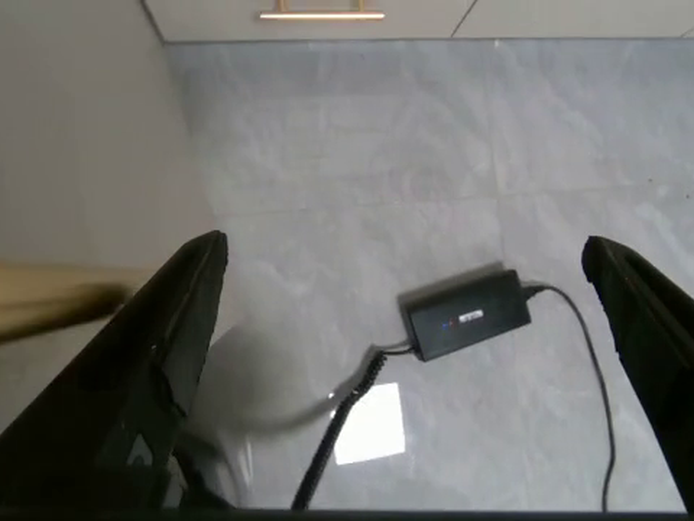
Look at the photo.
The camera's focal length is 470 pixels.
What's the camera's distance to the spot at pixel (x=463, y=463)? Reply in plain English. That's 802 millimetres.
Work out how far the spot at pixel (x=247, y=407) is from the spot at pixel (x=544, y=424). Reply in plain English. approx 517 millimetres
Depth of the spot at pixel (x=393, y=350) from the viewer? Reply in plain English. Close to 792 millimetres.
Depth to the spot at pixel (x=247, y=407), please. Reply in plain English. Around 764 millimetres.
So how far is the spot at pixel (x=393, y=350) from the spot at pixel (x=399, y=57)? Reply in plain English. 502 millimetres or so.
Find the distance between the spot at pixel (x=336, y=443) and the camera. Reply in plain English. Maybe 777 millimetres.
How much distance separates the camera from the spot at pixel (x=544, y=424)? Reply in plain English. The depth is 825 millimetres.
How far does the camera sit from the spot at pixel (x=399, y=57)? Reply in plain English. Somewhere near 810 millimetres.
